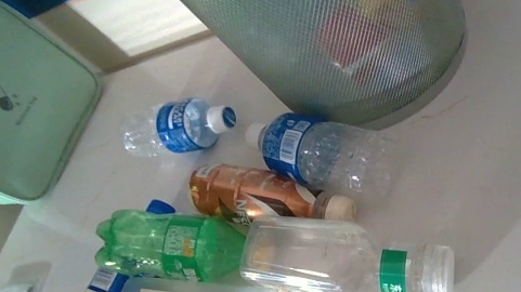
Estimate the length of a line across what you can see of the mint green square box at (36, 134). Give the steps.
Actual span ≈ 26.4 cm
Edge pixels: (36, 28), (36, 199)
Apparent span = 199 - 28 = 171 px
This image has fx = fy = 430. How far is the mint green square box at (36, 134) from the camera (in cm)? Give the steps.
Depth = focal length * actual span / apparent span = 430 * 26.4 / 171 = 66.4 cm
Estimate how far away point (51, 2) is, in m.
0.70
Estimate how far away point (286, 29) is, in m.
0.31
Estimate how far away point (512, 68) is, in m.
0.39
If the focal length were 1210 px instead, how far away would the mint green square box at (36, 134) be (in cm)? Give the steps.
Depth = focal length * actual span / apparent span = 1210 * 26.4 / 171 = 186.8 cm
